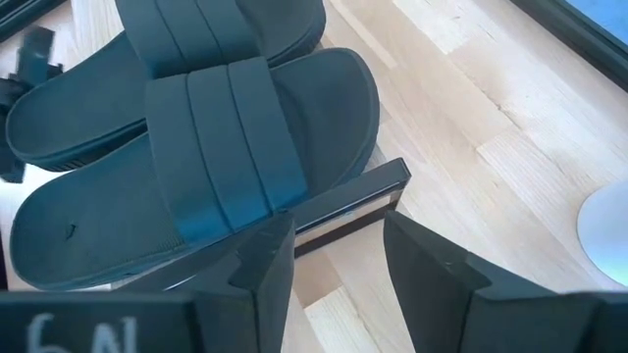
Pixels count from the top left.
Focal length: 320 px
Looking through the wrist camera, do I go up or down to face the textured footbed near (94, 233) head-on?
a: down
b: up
a
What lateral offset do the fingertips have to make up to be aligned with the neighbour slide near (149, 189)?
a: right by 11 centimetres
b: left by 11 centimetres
b
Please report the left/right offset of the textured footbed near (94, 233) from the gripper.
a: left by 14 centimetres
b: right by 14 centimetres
a
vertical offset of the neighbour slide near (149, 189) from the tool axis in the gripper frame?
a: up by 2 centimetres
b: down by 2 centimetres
b
